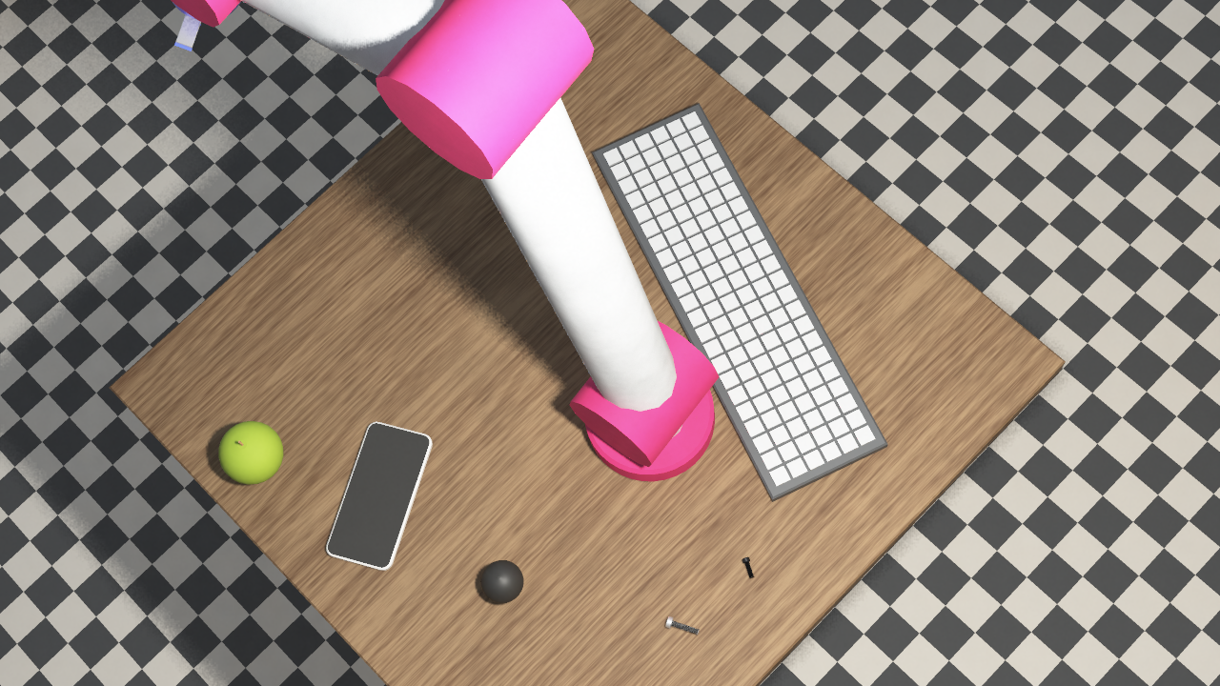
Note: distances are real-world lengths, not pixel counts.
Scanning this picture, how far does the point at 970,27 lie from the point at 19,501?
1.682m

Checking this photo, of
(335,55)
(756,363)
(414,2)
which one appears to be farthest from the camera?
(335,55)

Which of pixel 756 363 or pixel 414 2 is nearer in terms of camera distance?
pixel 414 2

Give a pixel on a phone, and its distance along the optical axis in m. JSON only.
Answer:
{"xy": [379, 495], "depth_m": 1.681}

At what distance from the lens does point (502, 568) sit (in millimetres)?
1611

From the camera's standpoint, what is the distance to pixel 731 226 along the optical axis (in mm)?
1736

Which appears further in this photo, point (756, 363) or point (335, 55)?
point (335, 55)

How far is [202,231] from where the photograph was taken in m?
2.653

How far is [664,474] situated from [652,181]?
1.079 feet

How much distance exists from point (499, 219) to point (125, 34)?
1.293 meters

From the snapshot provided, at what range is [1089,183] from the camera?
2.542m

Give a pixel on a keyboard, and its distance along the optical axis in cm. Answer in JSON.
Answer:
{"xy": [739, 303], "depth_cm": 170.6}

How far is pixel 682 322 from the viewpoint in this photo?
170.8cm

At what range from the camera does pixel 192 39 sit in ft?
4.589

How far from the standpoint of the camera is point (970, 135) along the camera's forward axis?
258.7 cm

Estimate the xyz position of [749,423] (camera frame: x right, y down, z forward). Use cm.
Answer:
(14.2, 8.2, 166.2)

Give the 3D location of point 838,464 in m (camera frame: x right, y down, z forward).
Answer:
(0.229, 0.122, 1.643)

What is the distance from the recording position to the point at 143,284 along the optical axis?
8.631 ft

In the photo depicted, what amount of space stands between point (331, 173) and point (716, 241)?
1106 mm
